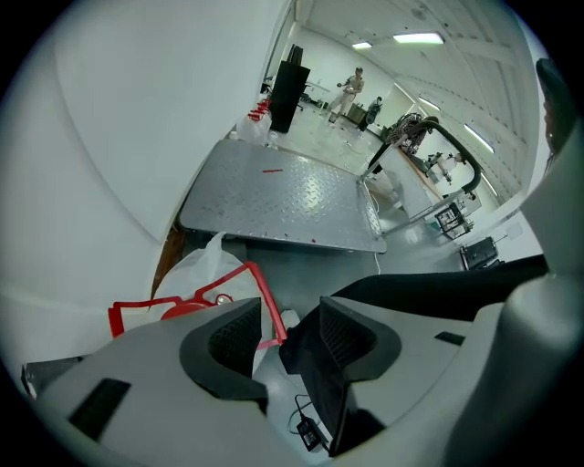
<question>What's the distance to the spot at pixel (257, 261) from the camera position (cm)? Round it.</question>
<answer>66 cm</answer>
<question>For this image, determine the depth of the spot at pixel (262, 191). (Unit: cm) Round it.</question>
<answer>62 cm</answer>
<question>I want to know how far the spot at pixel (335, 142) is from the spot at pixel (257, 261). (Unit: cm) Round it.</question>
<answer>290 cm</answer>
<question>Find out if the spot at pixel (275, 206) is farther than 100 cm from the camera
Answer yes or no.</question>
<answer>no</answer>
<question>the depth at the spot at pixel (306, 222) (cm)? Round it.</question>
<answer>62 cm</answer>
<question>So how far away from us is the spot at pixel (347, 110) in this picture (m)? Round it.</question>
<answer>4.30 m</answer>
